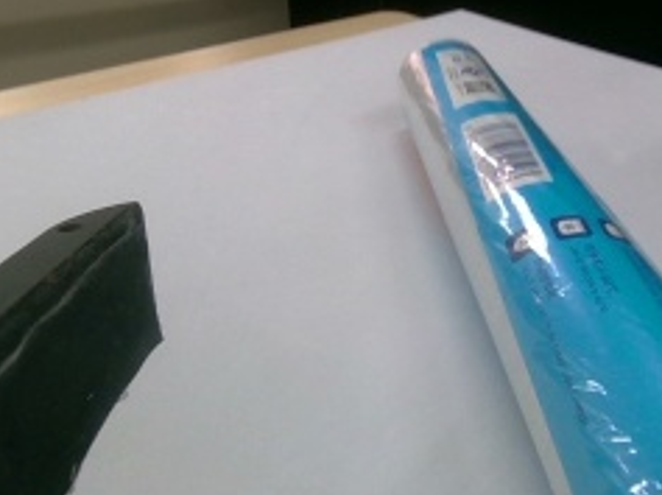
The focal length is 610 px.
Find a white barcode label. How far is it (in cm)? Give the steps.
Position in the image: (506, 163)
Edges: (475, 161), (531, 143)
Apparent size = √((531 - 475)² + (161 - 143)²) = 59 px
Real size ≈ 2.4 cm
Distance = focal length × real size / apparent size = 610 × 2.4 / 59 = 24.8 cm
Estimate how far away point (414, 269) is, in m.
0.265
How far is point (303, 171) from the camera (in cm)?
33.3
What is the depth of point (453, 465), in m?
0.183
